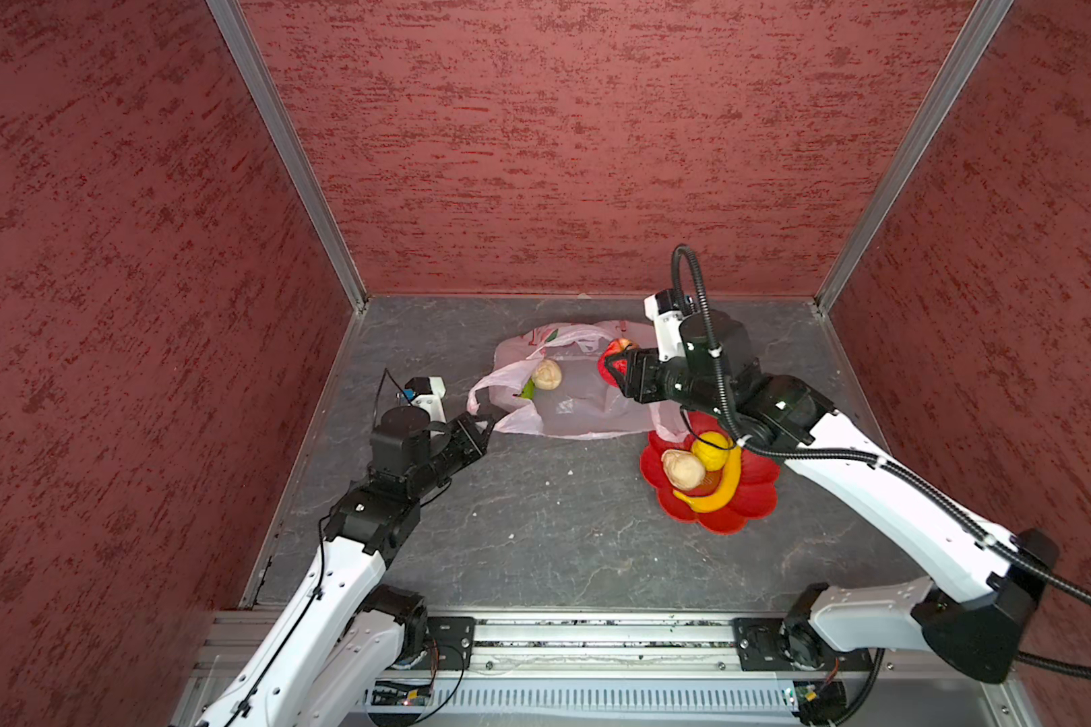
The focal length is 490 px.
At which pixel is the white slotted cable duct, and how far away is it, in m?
(775, 694), 0.723 m
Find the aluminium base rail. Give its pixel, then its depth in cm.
(501, 643), 76.8 cm
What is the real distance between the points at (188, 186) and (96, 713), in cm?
68.4
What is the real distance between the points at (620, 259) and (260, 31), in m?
0.80
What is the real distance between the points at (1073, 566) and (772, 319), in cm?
68.2
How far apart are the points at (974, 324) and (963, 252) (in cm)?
12.7
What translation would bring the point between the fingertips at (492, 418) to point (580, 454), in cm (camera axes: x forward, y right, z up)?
18.6, 14.4, -10.0
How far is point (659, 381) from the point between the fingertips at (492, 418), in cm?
29.2
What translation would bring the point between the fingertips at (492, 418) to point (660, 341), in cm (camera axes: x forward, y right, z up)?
-14.9, 24.1, 12.2
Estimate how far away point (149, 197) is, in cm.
64.9
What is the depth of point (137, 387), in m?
0.62
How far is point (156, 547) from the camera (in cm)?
66.1
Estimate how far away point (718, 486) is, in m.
0.91
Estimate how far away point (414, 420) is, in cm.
58.8
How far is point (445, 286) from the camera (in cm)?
125.3
